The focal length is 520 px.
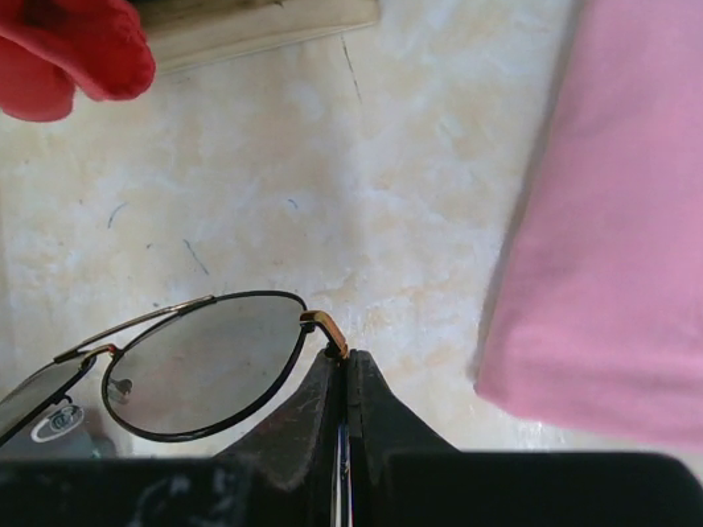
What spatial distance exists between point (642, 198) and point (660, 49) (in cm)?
7.0

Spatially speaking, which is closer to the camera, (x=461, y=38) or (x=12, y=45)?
(x=12, y=45)

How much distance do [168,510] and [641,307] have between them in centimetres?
27.3

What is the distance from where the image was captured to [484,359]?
27.5 centimetres

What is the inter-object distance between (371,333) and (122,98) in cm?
18.1

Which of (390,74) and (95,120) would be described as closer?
(390,74)

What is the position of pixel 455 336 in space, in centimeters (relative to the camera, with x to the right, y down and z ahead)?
(5.9, 4.1, 29.0)

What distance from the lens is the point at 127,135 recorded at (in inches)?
12.01

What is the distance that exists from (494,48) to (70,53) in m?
0.210

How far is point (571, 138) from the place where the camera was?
0.831 ft

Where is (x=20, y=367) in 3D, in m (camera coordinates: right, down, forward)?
(-0.208, 0.066, 0.324)

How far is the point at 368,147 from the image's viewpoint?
0.289m

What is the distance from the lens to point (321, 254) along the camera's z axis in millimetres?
296

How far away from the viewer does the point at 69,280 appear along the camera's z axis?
316 millimetres

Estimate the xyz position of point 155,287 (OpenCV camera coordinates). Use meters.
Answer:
(-0.117, 0.014, 0.310)

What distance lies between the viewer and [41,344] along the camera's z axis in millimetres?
321

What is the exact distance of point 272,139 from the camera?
29.5cm

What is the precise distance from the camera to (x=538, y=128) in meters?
0.278

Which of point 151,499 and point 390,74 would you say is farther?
point 390,74

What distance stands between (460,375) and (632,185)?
13.3 cm

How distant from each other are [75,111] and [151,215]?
0.075 m

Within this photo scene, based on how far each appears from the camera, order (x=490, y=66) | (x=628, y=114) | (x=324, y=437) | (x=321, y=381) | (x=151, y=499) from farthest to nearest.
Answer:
(x=490, y=66), (x=628, y=114), (x=321, y=381), (x=324, y=437), (x=151, y=499)

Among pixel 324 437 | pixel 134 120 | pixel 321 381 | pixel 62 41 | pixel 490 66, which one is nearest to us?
pixel 324 437
